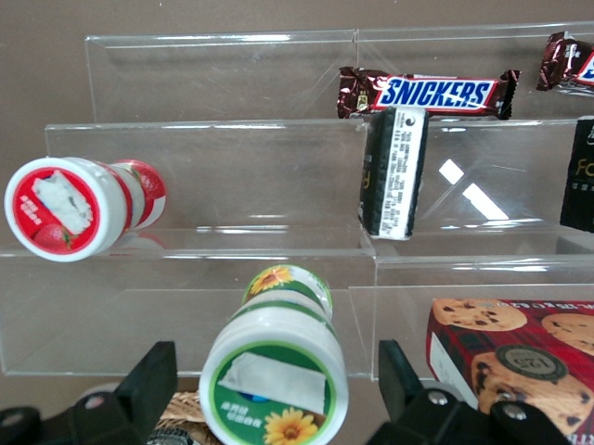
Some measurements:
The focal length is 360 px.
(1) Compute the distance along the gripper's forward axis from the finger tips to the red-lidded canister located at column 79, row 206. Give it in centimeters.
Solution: 3.3 cm
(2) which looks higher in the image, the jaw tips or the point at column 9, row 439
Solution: the jaw tips
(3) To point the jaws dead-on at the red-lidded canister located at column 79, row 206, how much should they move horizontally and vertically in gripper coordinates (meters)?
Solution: 0.103 m left and 0.058 m up
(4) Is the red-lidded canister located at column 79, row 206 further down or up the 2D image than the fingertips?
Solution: up
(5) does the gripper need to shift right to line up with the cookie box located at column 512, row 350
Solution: yes
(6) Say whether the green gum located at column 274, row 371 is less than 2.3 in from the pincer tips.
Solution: yes
